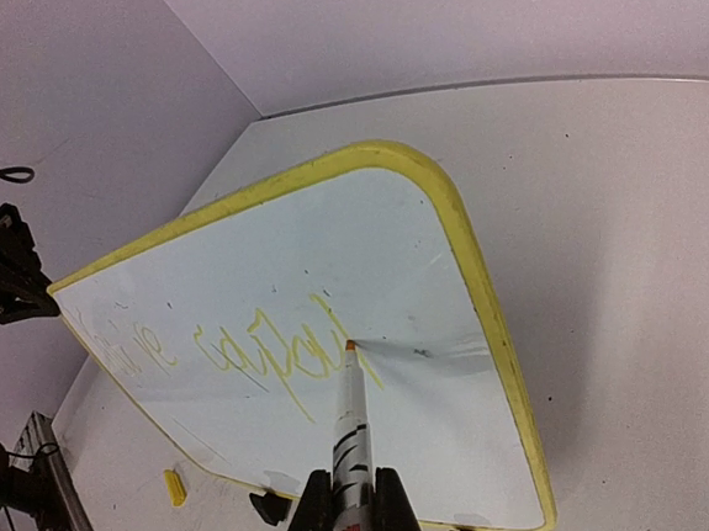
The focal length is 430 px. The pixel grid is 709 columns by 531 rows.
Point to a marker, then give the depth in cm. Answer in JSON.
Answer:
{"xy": [350, 412], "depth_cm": 10.9}

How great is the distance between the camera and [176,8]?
0.662m

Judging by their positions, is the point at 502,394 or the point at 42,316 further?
the point at 42,316

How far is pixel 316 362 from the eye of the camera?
0.155 metres

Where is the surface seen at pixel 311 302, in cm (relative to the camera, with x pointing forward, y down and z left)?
(13.5, 1.2, 1.4)

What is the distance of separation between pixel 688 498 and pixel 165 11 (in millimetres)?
975

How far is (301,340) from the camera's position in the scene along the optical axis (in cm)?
15.1

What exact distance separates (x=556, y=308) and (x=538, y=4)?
35.5cm

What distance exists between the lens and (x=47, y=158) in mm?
570

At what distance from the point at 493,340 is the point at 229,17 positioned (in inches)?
29.20

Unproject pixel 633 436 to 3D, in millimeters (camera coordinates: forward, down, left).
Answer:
(200, 101, -165)

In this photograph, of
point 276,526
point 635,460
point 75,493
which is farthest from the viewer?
point 75,493

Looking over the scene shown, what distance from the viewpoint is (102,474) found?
0.435m

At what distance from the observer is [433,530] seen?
0.222ft

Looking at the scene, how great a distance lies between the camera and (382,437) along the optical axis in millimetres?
170

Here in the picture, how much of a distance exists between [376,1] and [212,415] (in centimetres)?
53.0

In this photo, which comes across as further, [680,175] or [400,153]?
[680,175]

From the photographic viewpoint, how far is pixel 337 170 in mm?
102
